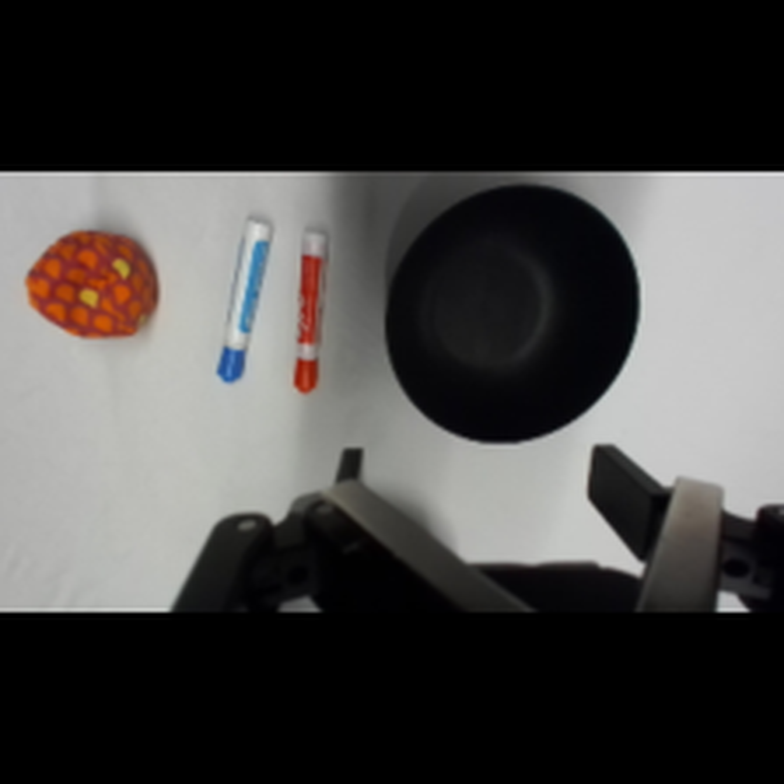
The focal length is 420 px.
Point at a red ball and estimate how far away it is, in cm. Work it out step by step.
Pixel: (92, 285)
Edges: (91, 232), (91, 337)
Span in the image = 337 - 232 = 105 px
Physical span: about 6.8 cm
Distance = focal length * physical span / span in the image = 420 * 6.8 / 105 = 27.2 cm
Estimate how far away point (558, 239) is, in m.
0.30
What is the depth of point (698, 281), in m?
0.35
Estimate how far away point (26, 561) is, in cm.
37.9
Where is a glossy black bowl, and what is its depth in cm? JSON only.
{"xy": [512, 313], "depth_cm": 34.0}
